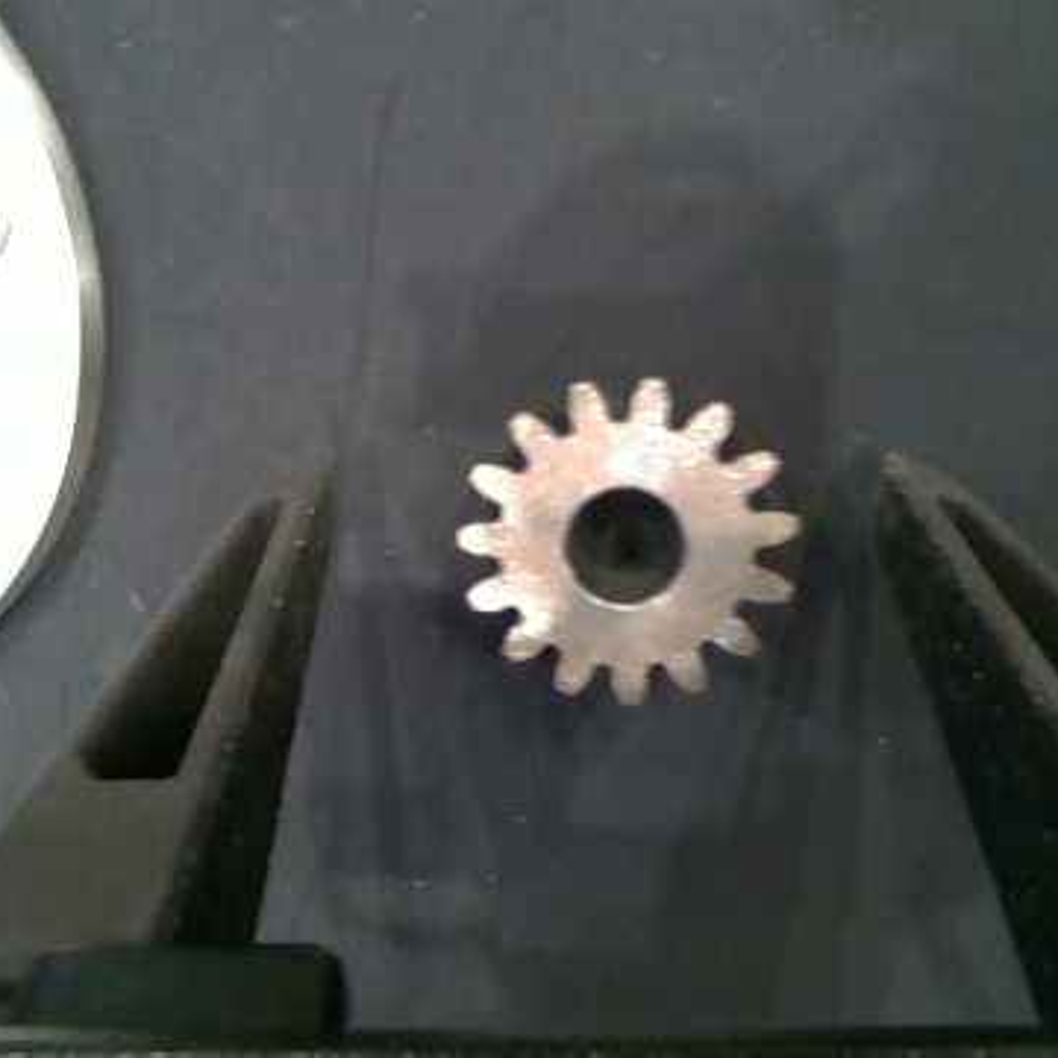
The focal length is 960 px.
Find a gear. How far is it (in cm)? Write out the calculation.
Pixel: (642, 459)
Edges: (459, 542), (786, 542)
Size in pixels = 786 - 459 = 327 px
Real size ~ 4.1 cm
Distance from the camera = focal length * real size / size in pixels = 960 * 4.1 / 327 = 12.0 cm
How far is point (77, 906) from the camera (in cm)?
6.7
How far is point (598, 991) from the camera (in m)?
0.162
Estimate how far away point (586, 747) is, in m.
0.152
